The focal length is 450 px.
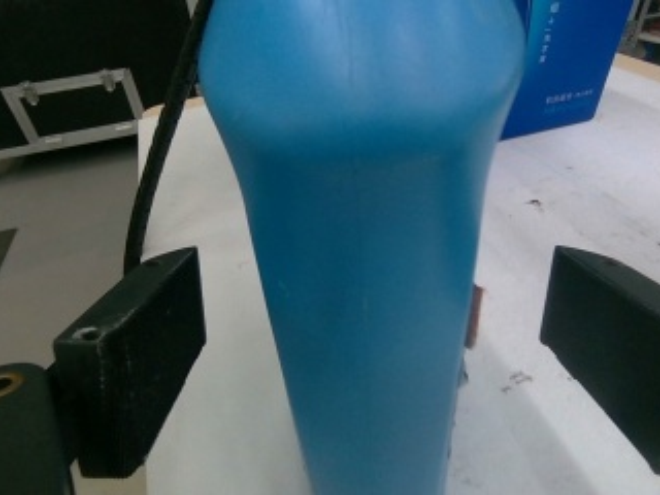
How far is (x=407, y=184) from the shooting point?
60mm

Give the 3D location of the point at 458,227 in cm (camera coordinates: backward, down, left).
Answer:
(-7.0, -0.3, -2.0)

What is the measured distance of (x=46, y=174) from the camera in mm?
1692

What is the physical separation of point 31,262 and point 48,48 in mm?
694

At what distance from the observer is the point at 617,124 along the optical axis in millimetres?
377

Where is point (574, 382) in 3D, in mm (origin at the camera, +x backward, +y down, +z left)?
(-194, 59, -107)

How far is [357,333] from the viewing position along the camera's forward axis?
77 mm

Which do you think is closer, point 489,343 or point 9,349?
point 489,343

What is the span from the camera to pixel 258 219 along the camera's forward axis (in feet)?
0.233

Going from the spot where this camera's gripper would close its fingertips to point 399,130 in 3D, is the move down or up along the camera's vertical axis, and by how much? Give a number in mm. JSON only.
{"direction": "up", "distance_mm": 21}

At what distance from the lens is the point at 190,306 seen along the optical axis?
9.3 cm

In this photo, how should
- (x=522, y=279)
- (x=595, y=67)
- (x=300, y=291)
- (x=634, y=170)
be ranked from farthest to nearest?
(x=595, y=67), (x=634, y=170), (x=522, y=279), (x=300, y=291)

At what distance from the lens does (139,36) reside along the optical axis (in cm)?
145.8

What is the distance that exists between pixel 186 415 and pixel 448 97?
187 mm

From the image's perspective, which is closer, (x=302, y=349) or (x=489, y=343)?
(x=302, y=349)

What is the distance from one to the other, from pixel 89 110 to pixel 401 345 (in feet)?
5.858

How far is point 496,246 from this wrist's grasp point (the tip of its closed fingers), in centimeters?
18.0

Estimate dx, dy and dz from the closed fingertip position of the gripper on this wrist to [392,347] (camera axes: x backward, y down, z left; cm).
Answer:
(3.3, 1.1, -0.2)

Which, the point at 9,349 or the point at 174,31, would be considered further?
the point at 174,31

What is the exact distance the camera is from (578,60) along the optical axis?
342 millimetres

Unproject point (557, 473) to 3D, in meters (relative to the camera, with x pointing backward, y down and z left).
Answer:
(-0.166, 0.085, -0.085)

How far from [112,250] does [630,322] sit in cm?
140.8

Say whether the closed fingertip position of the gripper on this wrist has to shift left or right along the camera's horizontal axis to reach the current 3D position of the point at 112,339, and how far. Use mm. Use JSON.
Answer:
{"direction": "left", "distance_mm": 41}

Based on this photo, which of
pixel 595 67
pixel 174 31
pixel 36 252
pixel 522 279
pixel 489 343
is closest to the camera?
pixel 489 343

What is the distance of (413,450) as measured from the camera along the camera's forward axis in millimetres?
99

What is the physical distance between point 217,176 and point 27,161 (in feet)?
6.015

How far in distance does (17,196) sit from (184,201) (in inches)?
63.28
